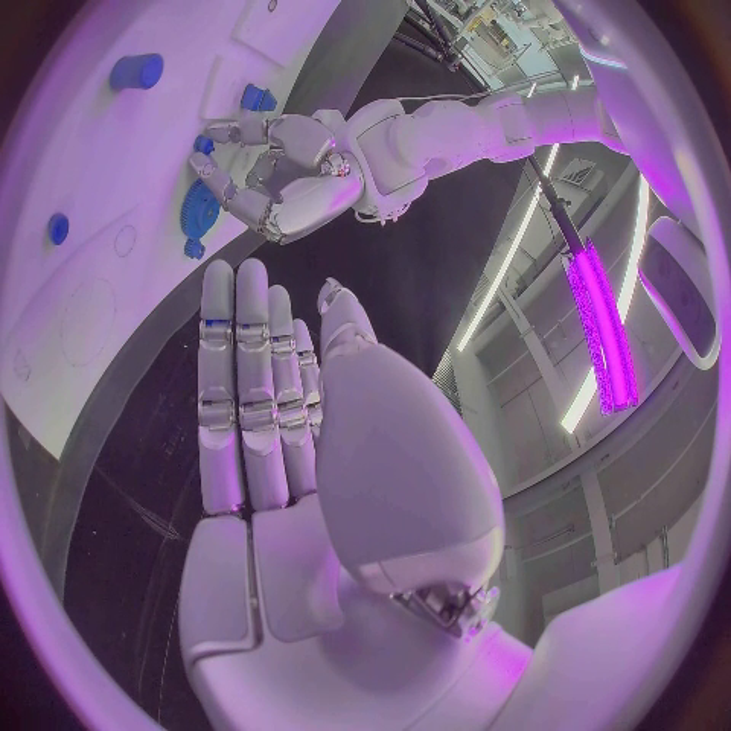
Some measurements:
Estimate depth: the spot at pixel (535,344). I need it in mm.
1701
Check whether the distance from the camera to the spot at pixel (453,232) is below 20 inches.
No
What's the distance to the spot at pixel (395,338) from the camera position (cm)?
114.2
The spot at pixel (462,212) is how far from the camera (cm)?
90.7
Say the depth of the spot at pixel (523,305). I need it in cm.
220.4
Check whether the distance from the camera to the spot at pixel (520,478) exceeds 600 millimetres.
Yes
